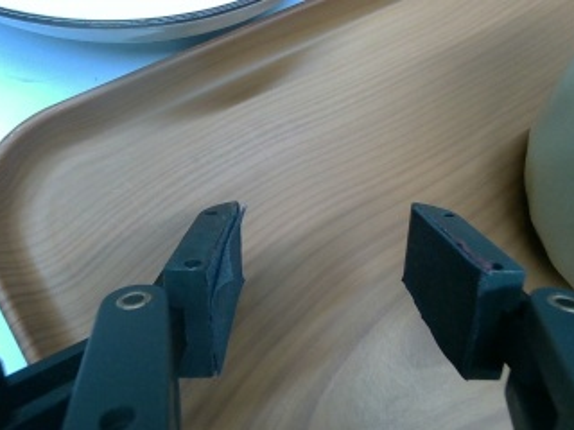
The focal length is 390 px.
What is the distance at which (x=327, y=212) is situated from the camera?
13.0cm

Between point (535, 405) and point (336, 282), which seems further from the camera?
point (336, 282)

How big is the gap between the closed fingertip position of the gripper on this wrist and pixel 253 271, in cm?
2.4

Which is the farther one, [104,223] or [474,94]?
[474,94]

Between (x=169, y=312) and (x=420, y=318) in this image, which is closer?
(x=169, y=312)

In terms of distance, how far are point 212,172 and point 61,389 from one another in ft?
0.253

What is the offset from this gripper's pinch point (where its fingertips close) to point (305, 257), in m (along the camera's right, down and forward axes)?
(-0.004, 0.006, 0.012)

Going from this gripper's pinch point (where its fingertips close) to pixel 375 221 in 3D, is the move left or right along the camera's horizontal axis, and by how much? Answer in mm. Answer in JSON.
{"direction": "right", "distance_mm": 21}

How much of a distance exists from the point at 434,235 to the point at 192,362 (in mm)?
57

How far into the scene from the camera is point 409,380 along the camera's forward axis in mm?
122

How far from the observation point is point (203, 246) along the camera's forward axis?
0.078 meters

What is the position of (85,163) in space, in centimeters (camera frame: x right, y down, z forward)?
(-6.3, -1.6, 12.1)

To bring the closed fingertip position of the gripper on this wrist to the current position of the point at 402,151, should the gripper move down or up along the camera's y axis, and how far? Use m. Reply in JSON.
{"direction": "up", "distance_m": 0.031}

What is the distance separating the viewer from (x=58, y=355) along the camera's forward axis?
66mm

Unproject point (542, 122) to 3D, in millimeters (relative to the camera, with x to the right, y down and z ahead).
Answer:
(81, -29, 123)

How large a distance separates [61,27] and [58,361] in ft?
0.274

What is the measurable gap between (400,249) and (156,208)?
8.1cm

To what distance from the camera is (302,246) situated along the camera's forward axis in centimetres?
12.6

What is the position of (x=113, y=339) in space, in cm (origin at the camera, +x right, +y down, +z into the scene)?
(-2.6, 1.9, 5.9)

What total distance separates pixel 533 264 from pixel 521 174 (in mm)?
34

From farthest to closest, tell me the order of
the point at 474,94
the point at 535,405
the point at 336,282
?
1. the point at 474,94
2. the point at 336,282
3. the point at 535,405

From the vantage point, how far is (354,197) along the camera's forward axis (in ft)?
0.437

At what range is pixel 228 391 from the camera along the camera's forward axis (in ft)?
0.370

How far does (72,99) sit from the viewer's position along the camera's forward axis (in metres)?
0.113

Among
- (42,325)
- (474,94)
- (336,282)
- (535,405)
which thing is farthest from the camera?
(474,94)

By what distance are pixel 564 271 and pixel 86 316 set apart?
0.131m

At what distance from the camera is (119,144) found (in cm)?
12.4
